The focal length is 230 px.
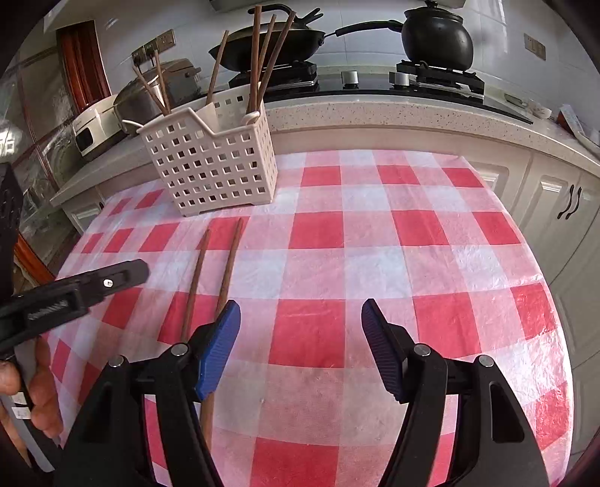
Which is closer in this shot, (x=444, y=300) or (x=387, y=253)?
(x=444, y=300)

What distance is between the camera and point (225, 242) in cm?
25.4

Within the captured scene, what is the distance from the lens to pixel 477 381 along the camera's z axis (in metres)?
0.050

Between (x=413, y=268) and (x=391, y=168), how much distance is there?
0.191 meters

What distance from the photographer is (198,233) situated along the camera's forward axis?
27.5 cm

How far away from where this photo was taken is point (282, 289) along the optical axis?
20.1 cm

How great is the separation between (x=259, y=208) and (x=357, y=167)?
161 millimetres

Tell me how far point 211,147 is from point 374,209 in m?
0.200

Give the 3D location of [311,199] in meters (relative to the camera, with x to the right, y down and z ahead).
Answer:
(0.013, -0.061, 0.286)

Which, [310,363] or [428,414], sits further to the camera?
[310,363]

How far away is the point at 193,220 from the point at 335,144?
0.851 feet

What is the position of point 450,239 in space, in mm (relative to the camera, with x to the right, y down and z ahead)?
(158, -9, 209)

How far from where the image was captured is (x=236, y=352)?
16.5 centimetres

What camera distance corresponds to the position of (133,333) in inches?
7.17

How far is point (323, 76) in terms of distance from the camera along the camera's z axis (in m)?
0.609

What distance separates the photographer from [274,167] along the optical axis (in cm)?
31.3

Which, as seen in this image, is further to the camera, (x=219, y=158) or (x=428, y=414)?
(x=219, y=158)

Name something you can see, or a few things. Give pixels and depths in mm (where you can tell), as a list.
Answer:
- black pot (435,38)
- wok (273,38)
- counter (375,109): 292 mm
